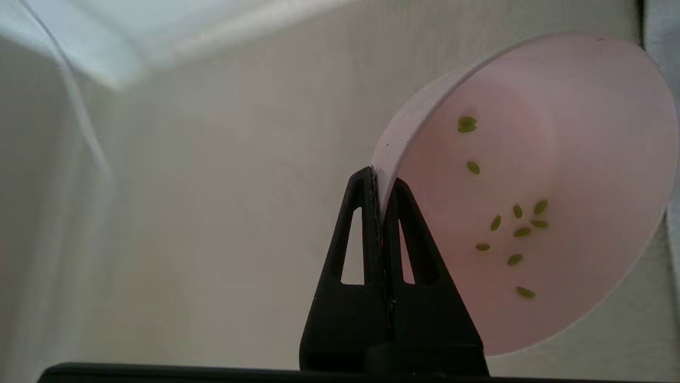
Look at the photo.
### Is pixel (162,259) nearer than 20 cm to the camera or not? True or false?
false

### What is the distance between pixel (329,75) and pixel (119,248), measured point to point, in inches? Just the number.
18.2

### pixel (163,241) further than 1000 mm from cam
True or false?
false

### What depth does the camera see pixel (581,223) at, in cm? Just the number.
18.1

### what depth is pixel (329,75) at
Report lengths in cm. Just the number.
45.0

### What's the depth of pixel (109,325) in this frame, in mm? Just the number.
564

